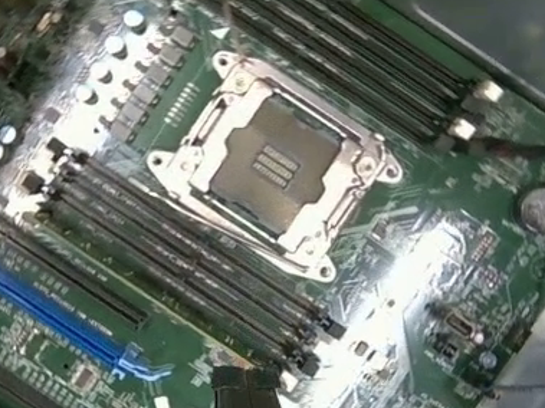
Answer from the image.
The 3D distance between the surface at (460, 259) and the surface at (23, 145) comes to 21.3cm.
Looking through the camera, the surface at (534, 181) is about 27.8cm away.
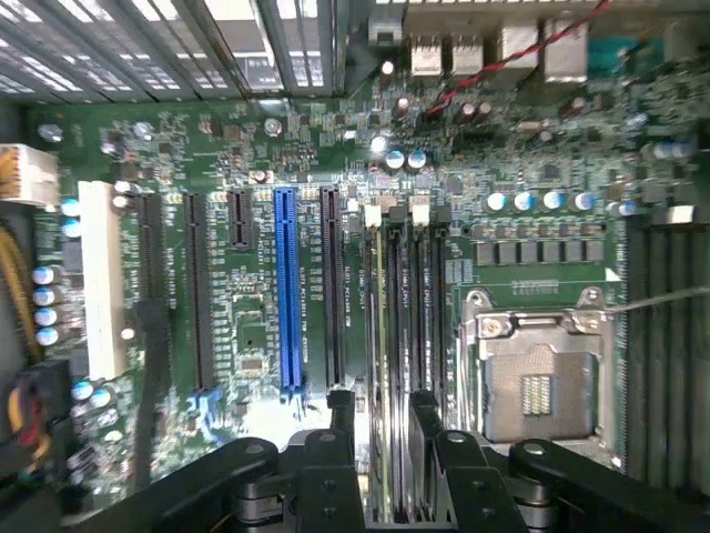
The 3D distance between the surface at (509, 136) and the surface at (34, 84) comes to 20.6cm.
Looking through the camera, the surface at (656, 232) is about 20.4cm away.
